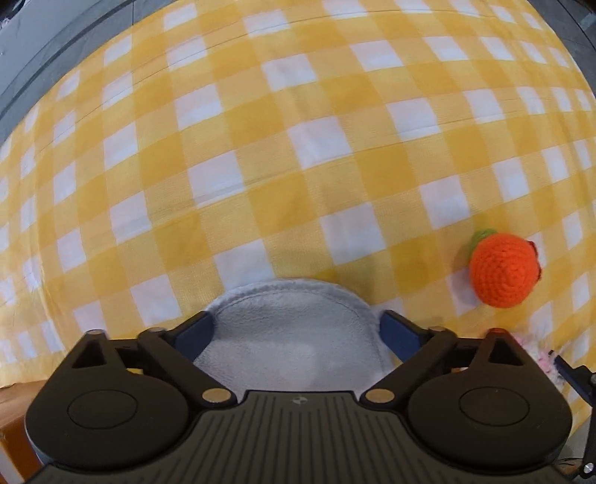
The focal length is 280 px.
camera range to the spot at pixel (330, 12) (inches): 9.9
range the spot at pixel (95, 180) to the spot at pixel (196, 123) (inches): 5.8
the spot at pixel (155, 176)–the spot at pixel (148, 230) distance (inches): 2.3
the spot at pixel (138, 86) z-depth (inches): 10.4
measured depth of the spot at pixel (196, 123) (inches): 10.3
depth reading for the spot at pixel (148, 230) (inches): 10.4
